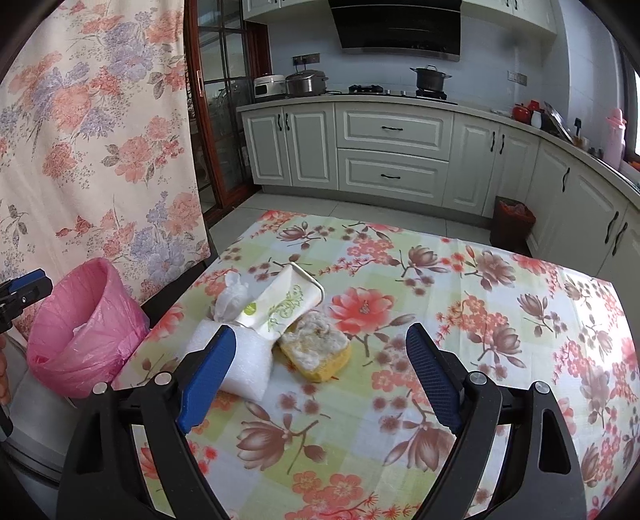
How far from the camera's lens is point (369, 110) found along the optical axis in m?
1.272

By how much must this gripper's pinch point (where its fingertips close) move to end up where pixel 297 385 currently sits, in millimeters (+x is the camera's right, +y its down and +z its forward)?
(-25, 83, 95)

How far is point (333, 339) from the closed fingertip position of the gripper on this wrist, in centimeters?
10.9

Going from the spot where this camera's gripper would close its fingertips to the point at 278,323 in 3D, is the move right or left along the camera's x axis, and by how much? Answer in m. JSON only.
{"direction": "left", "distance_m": 0.044}

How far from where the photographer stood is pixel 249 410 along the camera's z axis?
8.03 inches

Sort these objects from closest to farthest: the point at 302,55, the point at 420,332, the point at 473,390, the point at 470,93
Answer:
the point at 473,390
the point at 420,332
the point at 470,93
the point at 302,55

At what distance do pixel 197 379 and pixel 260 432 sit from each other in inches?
6.43

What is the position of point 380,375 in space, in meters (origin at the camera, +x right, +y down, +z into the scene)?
(0.059, 0.110, 0.225)

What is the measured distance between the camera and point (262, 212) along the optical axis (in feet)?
5.900

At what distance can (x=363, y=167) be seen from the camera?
1534 millimetres

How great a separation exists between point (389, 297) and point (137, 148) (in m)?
0.617

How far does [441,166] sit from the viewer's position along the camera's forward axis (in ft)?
4.281

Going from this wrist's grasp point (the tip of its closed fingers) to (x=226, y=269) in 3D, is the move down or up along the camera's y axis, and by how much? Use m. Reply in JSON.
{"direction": "up", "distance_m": 0.028}

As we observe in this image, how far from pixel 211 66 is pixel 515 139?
86.34 inches

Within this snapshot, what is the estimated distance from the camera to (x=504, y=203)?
1.152m

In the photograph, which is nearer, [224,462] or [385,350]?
[224,462]

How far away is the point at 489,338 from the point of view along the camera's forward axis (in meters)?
0.234

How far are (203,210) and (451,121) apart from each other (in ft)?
6.335

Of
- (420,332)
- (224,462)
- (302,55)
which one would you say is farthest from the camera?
(302,55)

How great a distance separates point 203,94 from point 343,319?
6.142ft

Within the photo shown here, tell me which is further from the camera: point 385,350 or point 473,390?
point 385,350

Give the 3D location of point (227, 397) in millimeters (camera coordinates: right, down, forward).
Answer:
(-97, 137, 214)

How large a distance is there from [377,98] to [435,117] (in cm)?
36.2

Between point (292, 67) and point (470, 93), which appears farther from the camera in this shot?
point (292, 67)

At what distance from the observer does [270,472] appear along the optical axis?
0.156 metres

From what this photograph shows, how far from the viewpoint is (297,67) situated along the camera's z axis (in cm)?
163.9

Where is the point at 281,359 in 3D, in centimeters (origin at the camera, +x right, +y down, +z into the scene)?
(-4.2, 10.1, 24.7)
